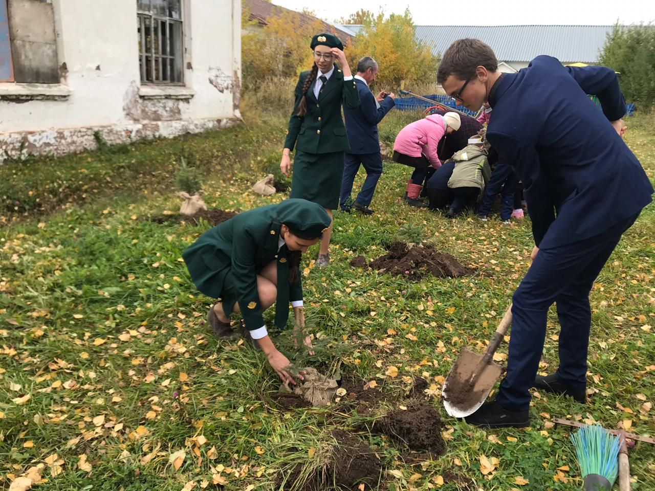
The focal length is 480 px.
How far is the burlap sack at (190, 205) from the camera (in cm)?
550.0
